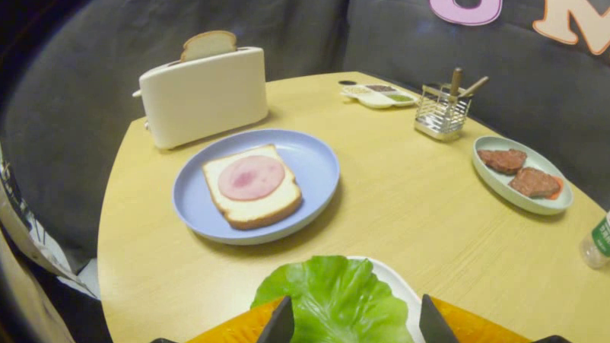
[INFO] the point at [188, 156] depth estimate: 392mm
[INFO] closer to camera (the point at [394, 185] vs the point at [391, 52]): the point at [394, 185]
[INFO] the point at [487, 214] ↔ the point at [391, 52] distance: 708mm
[INFO] the point at [465, 269] depth (from camera): 204mm
[INFO] viewer distance to the point at [214, 96]: 383mm
